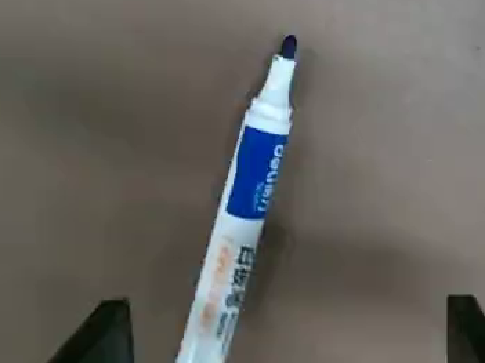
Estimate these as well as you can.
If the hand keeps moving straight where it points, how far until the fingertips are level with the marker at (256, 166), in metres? Estimated 0.013m.
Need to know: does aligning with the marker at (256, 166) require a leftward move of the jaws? yes
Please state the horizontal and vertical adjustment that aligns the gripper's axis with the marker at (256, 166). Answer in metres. It's 0.012m left and 0.037m up in the gripper's frame.
